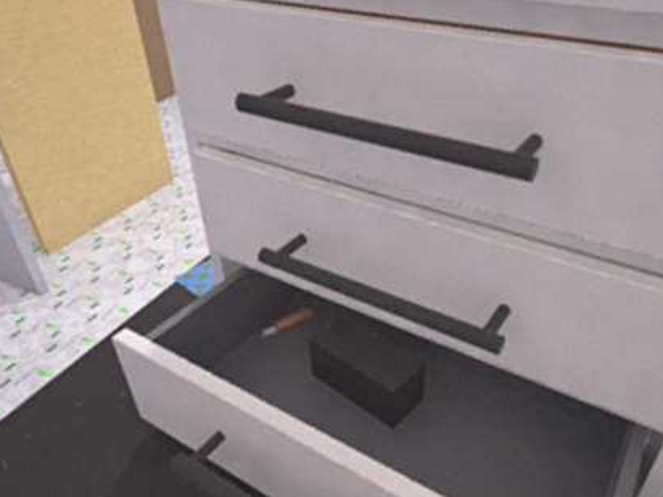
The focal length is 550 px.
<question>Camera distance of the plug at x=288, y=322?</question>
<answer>511 millimeters</answer>
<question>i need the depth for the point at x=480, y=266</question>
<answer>308 millimeters</answer>
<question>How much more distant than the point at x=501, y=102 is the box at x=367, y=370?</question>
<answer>155 millimeters</answer>
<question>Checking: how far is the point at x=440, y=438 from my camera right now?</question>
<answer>407 millimeters</answer>
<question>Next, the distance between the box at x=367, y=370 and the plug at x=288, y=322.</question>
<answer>122 millimeters</answer>
